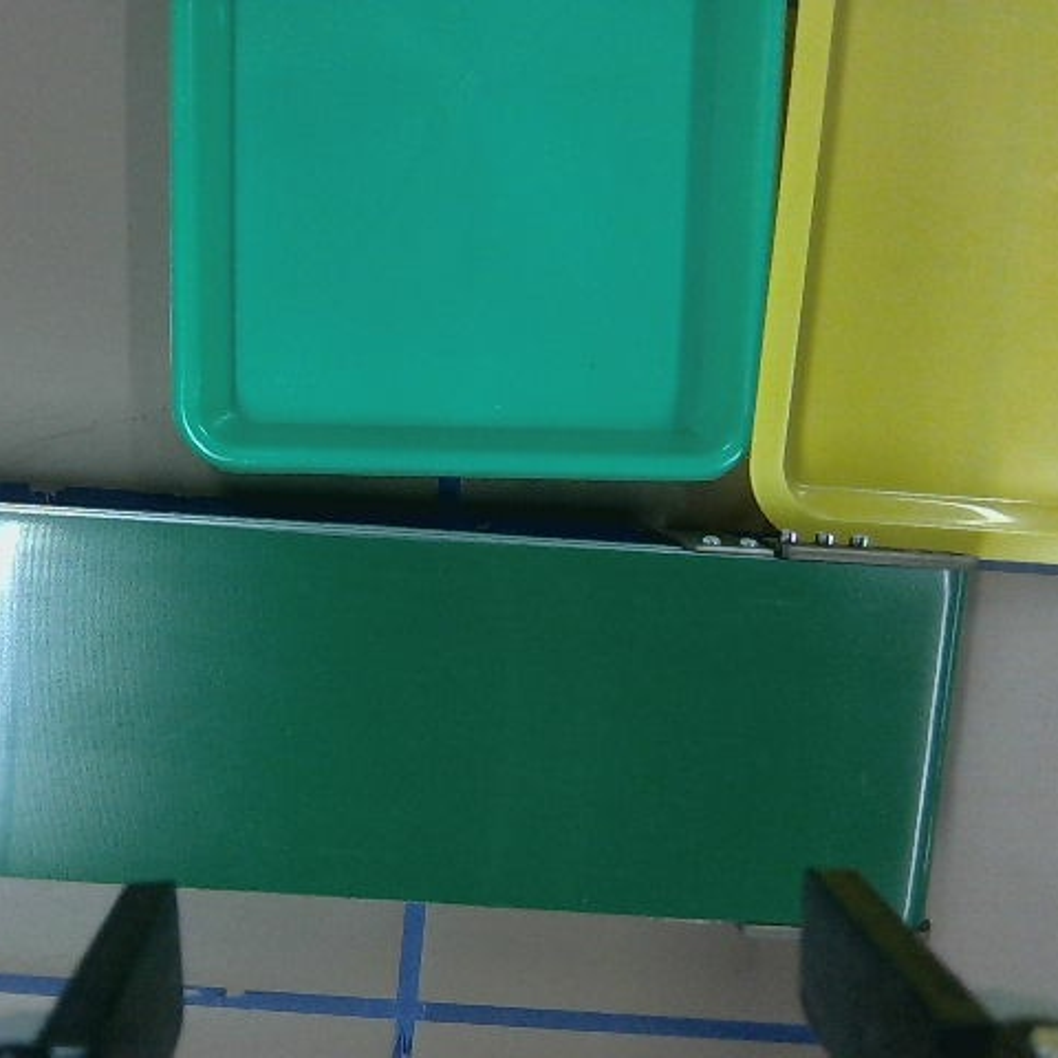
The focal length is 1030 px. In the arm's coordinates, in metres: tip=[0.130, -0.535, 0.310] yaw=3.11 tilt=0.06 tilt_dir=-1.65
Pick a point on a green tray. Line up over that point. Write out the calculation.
Green tray: at (474, 221)
Spot straight below the gripper: (439, 641)
Gap right in the picture ≈ 0.020 m
Gap up in the picture ≈ 0.177 m
Picture right, in the arm's axes = (cos(yaw), sin(yaw)) = (cos(3.11), sin(3.11)) = (-1.000, 0.032)
Picture up, in the arm's axes = (-sin(yaw), cos(yaw)) = (-0.032, -1.000)
Move = gap right × picture right + gap up × picture up = 0.020 × (-1.000, 0.032) + 0.177 × (-0.032, -1.000) = (-0.026, -0.176) m
Target = tip + move = (0.130, -0.535) + (-0.026, -0.176) = (0.104, -0.711) m
Distance to move = √((-0.026)² + (-0.176)²) = 0.178 m
Lined up to begin with (within 0.02 m)? 0.178 ≥ 0.02, so no
